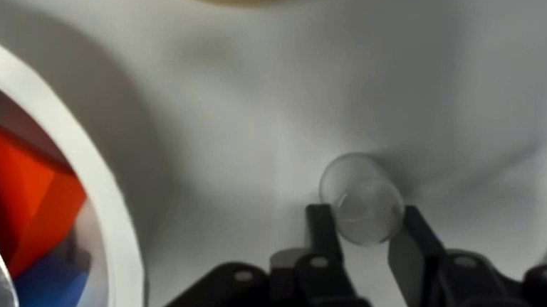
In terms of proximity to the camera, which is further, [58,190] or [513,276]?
[513,276]

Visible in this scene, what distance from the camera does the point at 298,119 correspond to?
184 mm

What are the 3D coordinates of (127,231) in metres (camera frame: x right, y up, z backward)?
(-0.037, -0.020, -0.131)

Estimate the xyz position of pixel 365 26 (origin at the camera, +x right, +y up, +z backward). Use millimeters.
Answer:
(31, 43, -178)

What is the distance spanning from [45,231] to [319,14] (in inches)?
4.44

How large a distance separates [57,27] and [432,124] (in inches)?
5.28

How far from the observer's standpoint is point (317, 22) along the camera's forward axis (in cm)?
17.9

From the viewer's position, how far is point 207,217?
0.626 ft

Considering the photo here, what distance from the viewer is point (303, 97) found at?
18.3 centimetres

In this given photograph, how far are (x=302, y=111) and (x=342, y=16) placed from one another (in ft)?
0.11

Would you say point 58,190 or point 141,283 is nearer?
point 141,283

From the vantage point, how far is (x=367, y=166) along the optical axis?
0.17 meters

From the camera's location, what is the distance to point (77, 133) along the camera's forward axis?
12.8 cm

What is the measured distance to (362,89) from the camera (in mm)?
182

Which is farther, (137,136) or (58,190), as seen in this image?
(137,136)

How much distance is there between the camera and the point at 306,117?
18.4 centimetres

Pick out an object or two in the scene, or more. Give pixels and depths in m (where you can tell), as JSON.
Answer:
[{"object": "white bowl", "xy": [124, 257], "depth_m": 0.131}, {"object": "small clear cup", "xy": [363, 197]}]

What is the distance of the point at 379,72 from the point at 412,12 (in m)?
0.02
